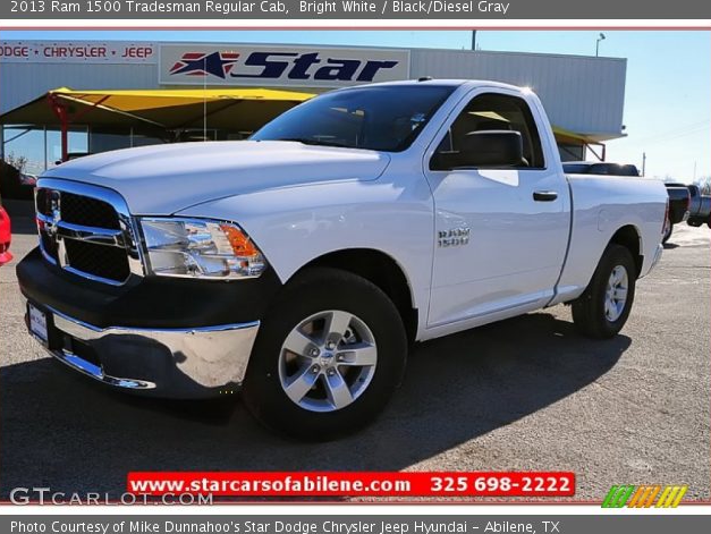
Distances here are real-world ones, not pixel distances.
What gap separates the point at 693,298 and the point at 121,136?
19046 millimetres

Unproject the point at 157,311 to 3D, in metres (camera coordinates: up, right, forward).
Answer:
(-0.18, -0.80, 2.40)

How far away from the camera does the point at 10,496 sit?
2.42 m

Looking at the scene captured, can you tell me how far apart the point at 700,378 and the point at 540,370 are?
3.61 feet

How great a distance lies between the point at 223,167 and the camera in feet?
8.80

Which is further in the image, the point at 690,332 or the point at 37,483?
the point at 690,332

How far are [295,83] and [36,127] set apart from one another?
968 centimetres

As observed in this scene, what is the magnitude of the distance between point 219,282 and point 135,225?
420 millimetres

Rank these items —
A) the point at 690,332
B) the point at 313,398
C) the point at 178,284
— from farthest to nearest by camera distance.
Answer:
the point at 690,332
the point at 313,398
the point at 178,284

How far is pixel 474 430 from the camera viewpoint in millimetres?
3168

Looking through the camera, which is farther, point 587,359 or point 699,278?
point 699,278

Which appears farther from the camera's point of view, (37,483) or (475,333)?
(475,333)

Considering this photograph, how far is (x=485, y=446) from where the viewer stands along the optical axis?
118 inches

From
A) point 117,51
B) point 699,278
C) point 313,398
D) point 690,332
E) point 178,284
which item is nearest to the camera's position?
point 178,284

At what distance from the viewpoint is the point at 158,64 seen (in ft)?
63.5

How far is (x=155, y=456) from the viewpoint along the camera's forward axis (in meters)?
2.74

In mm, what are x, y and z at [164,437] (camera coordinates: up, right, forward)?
(-838, -939, 2945)

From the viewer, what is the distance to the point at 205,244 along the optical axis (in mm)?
2456

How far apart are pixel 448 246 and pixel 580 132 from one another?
2020 centimetres

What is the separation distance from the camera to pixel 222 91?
1558 centimetres

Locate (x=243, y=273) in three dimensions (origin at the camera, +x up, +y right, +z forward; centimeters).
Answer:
(-3, -47, 249)

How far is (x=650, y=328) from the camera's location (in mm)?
5576

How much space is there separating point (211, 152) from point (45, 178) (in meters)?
0.87
